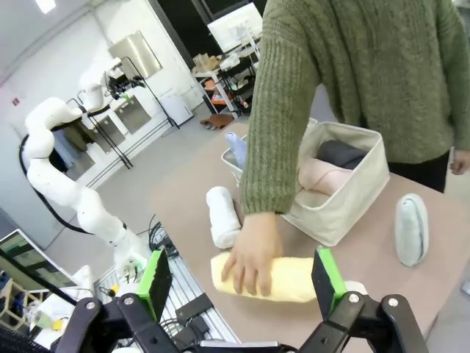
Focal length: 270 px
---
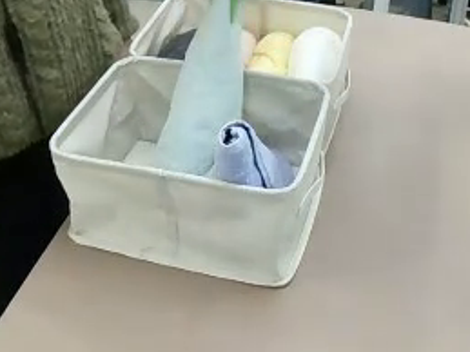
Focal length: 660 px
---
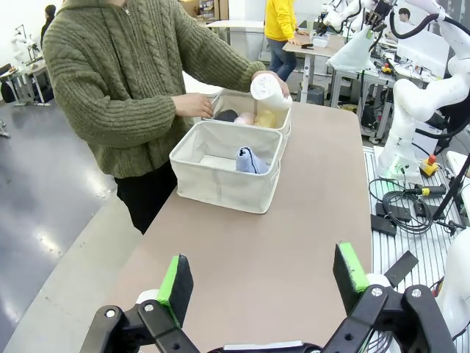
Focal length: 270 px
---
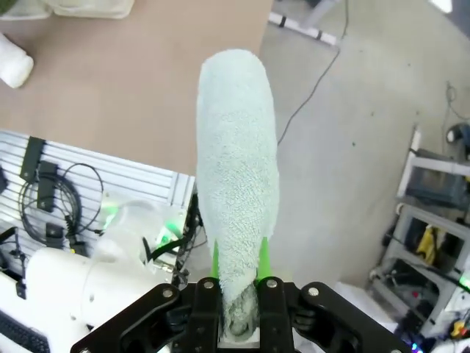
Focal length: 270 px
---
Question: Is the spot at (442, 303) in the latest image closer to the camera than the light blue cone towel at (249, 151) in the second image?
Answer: No

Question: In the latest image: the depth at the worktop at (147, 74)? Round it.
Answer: 51cm

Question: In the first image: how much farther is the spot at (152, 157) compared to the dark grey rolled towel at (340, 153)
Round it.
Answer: 321cm

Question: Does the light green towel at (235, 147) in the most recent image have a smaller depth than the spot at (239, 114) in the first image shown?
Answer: Yes

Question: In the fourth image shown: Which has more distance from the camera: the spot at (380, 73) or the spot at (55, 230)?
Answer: The spot at (380, 73)

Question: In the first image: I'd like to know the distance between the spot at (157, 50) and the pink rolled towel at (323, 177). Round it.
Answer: 423cm

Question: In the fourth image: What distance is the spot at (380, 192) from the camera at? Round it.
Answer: 161cm

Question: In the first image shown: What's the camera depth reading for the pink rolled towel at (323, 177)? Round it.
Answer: 69cm

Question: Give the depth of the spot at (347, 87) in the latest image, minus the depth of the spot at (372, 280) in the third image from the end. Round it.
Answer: 74cm

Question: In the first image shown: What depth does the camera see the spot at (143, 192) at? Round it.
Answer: 321cm

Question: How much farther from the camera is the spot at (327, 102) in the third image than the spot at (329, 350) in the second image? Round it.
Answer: 252cm

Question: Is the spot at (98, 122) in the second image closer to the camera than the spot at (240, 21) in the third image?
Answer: Yes

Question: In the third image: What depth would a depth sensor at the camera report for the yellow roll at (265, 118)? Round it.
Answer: 92cm

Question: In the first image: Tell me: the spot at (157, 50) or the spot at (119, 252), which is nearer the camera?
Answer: The spot at (119, 252)

